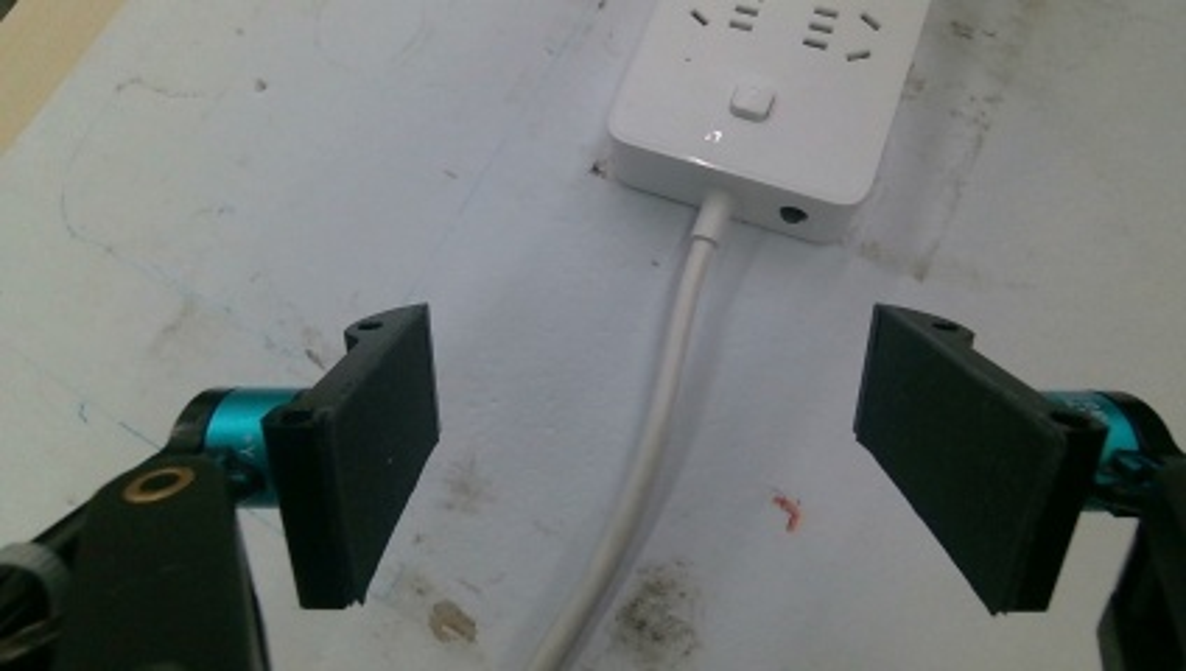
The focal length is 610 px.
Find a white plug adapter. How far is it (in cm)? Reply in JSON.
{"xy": [759, 93], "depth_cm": 19.0}
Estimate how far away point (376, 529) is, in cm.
8.2
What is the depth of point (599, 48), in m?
0.24
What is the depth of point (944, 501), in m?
0.09
